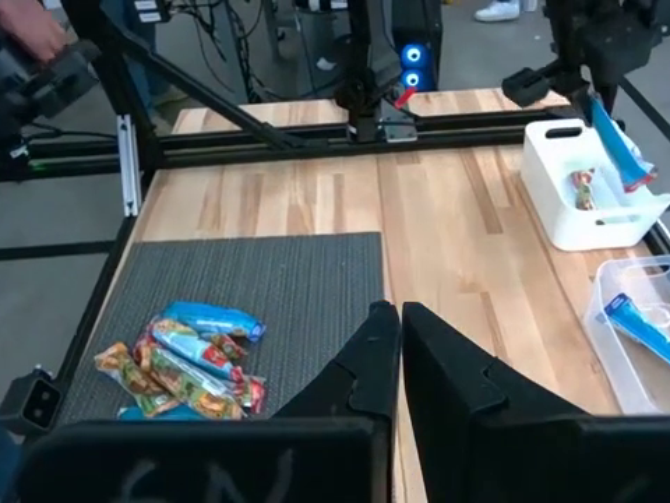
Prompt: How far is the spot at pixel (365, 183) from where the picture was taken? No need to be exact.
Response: 72 cm

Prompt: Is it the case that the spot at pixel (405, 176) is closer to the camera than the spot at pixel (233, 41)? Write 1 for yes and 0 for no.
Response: 1

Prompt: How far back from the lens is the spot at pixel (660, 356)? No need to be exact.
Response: 45 cm

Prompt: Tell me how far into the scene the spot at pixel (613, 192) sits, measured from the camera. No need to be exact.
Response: 63 cm

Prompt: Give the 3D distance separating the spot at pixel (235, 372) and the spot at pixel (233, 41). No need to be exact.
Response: 153 cm

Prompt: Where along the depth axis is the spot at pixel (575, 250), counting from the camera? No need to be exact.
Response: 59 cm

